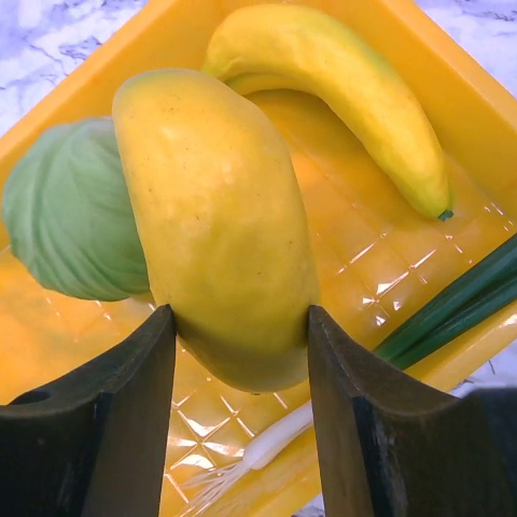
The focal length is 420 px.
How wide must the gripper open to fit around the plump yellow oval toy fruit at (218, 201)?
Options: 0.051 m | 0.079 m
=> 0.051 m
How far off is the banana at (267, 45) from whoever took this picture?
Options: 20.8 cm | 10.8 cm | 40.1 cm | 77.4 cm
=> 20.8 cm
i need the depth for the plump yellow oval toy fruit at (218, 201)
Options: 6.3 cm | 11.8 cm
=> 11.8 cm
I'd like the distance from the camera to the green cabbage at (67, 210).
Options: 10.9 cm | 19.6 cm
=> 19.6 cm
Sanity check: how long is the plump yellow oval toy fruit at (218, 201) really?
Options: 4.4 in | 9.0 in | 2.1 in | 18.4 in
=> 4.4 in
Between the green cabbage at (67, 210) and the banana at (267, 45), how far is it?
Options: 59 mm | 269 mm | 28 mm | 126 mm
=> 126 mm
